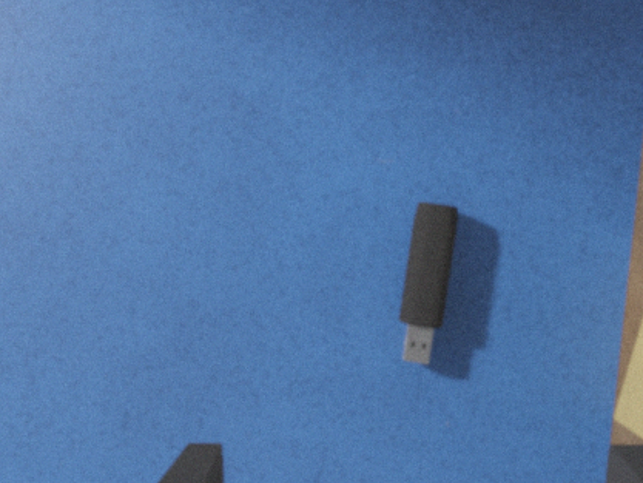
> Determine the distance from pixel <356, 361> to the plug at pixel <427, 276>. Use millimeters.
39 millimetres
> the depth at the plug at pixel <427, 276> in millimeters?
218 millimetres
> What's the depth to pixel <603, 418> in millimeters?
228 millimetres
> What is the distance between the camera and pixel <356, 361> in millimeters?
232 millimetres
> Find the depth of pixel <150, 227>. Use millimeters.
235 millimetres
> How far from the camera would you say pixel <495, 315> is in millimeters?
230 millimetres
